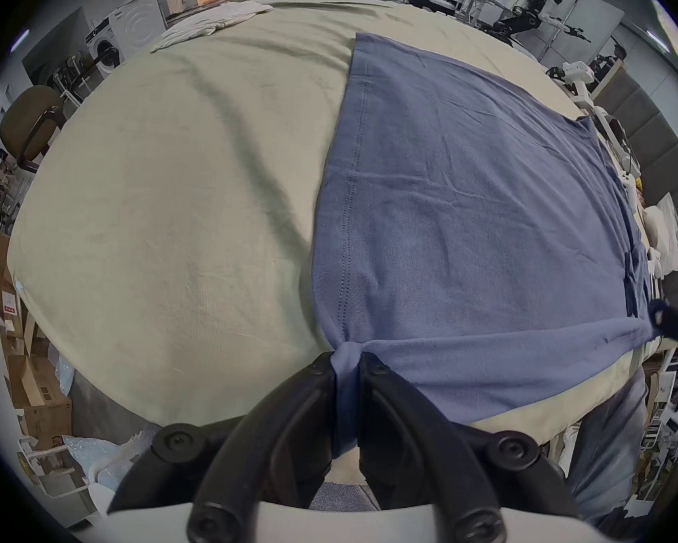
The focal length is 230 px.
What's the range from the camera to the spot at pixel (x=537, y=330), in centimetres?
About 12.0 cm.
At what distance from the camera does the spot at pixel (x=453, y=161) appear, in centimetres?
About 14.9 cm.
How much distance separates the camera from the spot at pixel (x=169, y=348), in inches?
About 4.3 in.
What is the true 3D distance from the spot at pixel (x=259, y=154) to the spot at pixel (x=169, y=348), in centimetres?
About 14.4 cm.
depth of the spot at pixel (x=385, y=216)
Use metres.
About 0.135 m.
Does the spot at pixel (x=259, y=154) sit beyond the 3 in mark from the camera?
Yes.
